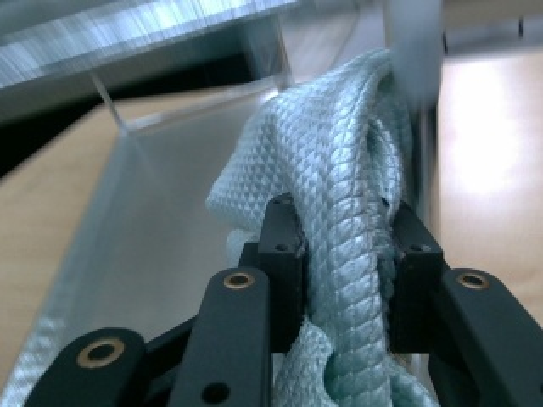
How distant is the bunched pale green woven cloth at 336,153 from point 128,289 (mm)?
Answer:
281 millimetres.
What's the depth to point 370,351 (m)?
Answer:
0.068 metres.
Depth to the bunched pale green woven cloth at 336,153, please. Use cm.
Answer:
8.1 centimetres.
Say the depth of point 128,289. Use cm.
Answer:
31.5 centimetres.
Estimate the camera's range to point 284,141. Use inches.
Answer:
3.7 inches.
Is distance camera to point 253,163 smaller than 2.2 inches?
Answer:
No.
